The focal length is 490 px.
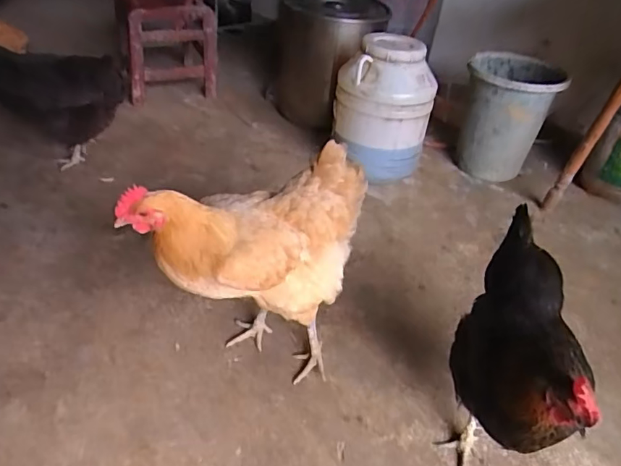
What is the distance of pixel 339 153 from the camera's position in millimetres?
738

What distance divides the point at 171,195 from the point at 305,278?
22.9 centimetres

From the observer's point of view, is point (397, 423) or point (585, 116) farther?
point (585, 116)

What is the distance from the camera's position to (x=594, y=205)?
139.0cm

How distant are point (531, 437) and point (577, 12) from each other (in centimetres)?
139.4

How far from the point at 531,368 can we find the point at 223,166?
3.277 ft

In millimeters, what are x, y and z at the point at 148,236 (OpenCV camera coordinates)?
(-379, 9, 1149)

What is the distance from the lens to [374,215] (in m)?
1.243

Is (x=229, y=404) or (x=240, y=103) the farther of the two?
(x=240, y=103)

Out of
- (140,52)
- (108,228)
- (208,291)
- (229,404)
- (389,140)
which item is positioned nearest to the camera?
(208,291)

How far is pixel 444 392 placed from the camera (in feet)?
2.708

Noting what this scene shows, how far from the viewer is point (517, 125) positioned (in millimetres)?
1322

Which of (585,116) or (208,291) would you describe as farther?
(585,116)

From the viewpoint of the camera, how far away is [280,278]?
70.8 cm

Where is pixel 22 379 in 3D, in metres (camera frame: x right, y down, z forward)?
(-0.459, 0.233, 0.784)

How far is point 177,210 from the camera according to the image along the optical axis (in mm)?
644

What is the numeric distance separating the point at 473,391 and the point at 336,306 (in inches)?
14.49

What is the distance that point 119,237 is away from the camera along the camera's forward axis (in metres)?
1.107

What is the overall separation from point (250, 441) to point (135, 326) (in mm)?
304

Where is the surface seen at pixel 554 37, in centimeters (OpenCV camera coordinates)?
(76.7, -61.4, 155.3)

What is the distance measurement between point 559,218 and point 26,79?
4.606 feet

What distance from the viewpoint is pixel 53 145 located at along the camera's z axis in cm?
136.5

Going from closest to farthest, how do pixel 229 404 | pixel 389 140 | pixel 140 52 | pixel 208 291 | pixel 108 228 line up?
pixel 208 291 → pixel 229 404 → pixel 108 228 → pixel 389 140 → pixel 140 52
